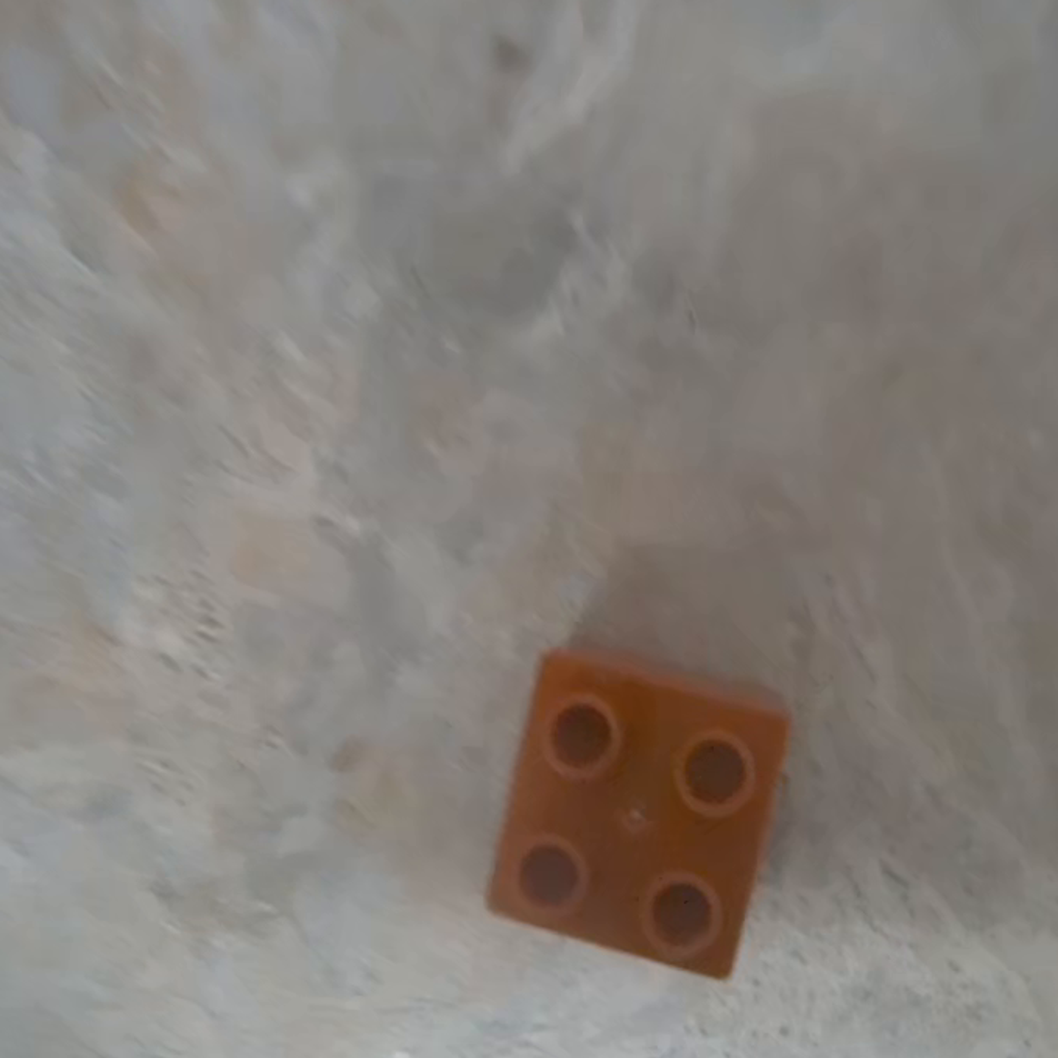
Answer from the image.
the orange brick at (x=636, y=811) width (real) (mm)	33
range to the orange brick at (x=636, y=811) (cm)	13.0
